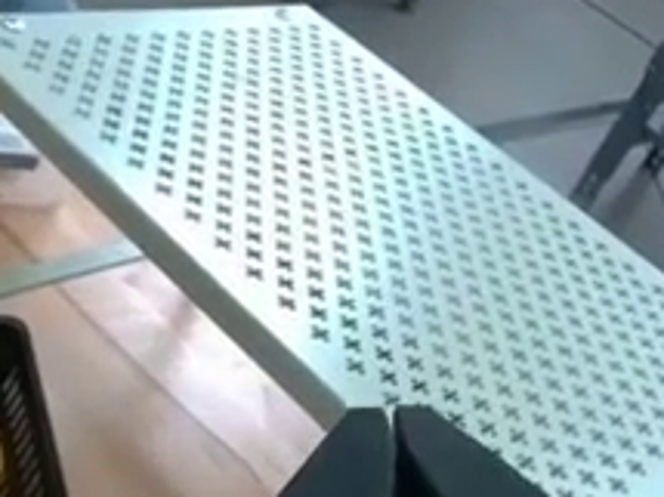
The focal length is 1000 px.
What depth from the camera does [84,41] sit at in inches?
16.57

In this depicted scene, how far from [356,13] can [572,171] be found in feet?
3.193

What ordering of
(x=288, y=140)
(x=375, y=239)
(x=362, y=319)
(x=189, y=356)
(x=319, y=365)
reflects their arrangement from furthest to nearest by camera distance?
1. (x=189, y=356)
2. (x=288, y=140)
3. (x=375, y=239)
4. (x=362, y=319)
5. (x=319, y=365)

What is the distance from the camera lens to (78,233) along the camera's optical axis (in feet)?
1.877

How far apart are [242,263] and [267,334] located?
0.034m

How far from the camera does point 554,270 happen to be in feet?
1.410

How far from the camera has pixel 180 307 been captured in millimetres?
558

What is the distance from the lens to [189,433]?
481 millimetres

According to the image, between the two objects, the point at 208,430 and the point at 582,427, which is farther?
the point at 208,430

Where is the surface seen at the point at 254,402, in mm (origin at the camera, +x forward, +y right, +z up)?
(519, -40, -80)

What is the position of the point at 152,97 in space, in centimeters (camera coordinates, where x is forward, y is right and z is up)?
(40.7, -7.2, 6.1)

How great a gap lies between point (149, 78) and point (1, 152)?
15.9 centimetres

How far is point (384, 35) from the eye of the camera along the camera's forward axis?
139.15 inches

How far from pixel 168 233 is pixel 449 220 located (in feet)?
0.457

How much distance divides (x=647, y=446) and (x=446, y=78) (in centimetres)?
317.4

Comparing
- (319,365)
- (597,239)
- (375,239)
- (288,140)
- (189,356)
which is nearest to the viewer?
(319,365)

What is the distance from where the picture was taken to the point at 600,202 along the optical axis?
3.188m

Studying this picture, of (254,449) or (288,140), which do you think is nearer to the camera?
(288,140)

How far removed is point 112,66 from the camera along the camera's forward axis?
1.357 feet

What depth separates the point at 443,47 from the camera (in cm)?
369.3

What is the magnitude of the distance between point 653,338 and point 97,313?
0.912ft

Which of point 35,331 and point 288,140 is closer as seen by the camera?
point 288,140

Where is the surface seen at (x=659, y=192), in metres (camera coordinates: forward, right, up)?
(3.445, 1.114, 0.188)
